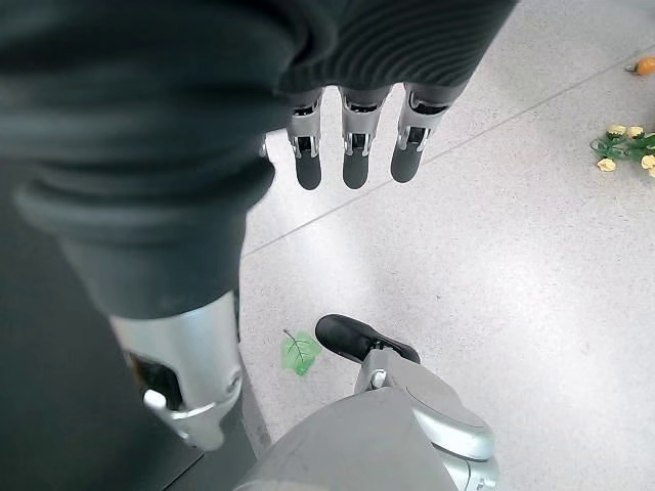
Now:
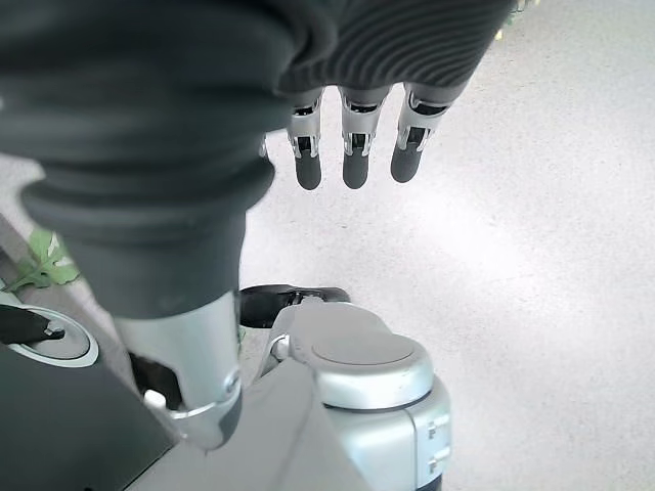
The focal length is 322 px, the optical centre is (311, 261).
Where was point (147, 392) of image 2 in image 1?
on the gripper
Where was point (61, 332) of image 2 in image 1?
hidden
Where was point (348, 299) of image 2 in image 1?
[418, 363]
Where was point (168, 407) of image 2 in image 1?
on the gripper
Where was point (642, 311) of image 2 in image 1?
out of view
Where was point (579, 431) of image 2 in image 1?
out of view
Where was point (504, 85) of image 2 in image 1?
[648, 223]
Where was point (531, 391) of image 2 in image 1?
out of view
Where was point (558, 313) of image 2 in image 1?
[612, 461]
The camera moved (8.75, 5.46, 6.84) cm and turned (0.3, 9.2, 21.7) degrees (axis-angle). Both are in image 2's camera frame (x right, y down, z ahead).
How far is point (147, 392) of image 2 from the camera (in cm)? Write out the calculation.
Same point in image 1: it moves with the camera, so can't triangulate
Depth by eye ≈ 7.9 cm
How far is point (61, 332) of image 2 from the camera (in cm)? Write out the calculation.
Same point in image 1: hidden, so can't triangulate
Depth by eye ≈ 45.8 cm
